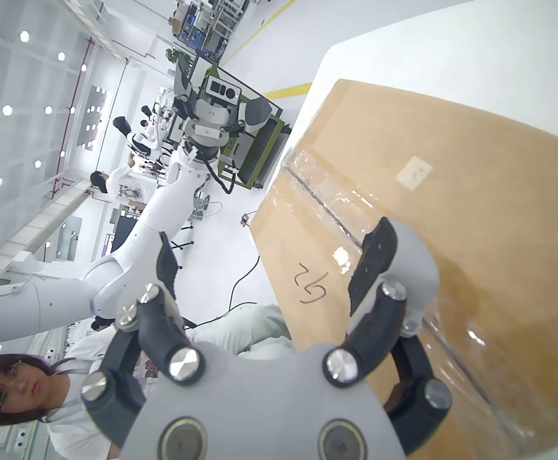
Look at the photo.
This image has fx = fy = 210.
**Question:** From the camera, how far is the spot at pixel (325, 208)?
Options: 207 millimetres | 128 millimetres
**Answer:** 207 millimetres

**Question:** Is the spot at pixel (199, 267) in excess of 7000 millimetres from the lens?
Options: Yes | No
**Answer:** No

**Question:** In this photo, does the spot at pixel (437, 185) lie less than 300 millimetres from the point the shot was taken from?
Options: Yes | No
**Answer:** Yes

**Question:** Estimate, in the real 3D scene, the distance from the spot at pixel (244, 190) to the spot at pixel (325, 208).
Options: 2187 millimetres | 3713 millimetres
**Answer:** 2187 millimetres

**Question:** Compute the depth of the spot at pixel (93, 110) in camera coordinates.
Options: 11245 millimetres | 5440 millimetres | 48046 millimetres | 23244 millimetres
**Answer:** 5440 millimetres

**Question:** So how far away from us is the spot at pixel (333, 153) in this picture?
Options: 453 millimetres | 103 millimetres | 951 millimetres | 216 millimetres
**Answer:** 216 millimetres

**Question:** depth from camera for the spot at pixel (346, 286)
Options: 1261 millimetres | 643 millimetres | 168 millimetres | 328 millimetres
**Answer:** 168 millimetres

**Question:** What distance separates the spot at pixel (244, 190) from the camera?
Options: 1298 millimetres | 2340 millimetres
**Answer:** 2340 millimetres

